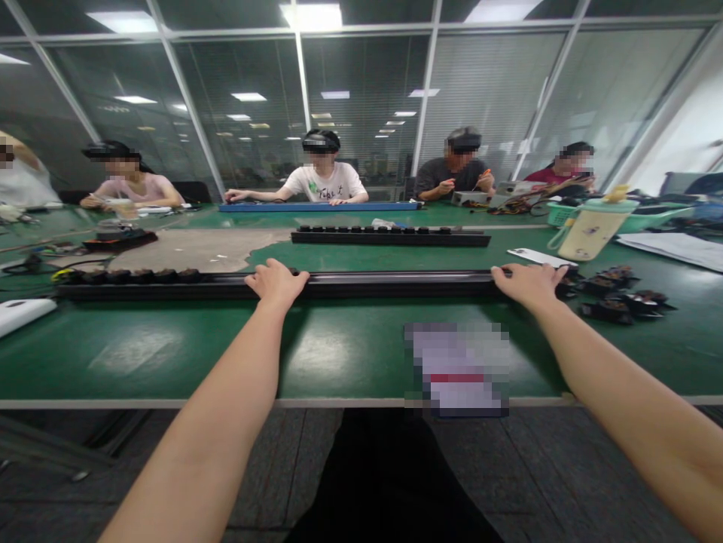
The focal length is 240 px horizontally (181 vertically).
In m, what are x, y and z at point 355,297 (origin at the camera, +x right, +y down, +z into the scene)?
(-0.011, 0.064, 0.445)

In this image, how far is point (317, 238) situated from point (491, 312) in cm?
57.2

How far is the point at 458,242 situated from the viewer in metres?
0.755

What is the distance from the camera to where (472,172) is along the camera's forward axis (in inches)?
66.88

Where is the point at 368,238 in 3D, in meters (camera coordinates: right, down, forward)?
(0.022, -0.139, 0.761)

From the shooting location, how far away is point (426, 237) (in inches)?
30.00

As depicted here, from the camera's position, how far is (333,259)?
638 mm

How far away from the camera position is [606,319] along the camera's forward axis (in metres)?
0.386

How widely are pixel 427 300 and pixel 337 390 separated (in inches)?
10.17

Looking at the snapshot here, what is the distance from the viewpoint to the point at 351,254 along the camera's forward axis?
67.3cm

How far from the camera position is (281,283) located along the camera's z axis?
0.355 meters

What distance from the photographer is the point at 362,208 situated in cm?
130.9

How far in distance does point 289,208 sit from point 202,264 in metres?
0.827

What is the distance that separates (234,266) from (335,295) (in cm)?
31.3

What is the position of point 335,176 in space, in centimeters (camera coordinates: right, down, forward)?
(-17.7, -85.9, 163.3)

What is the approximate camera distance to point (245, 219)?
1368mm

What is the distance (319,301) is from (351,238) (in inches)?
15.79
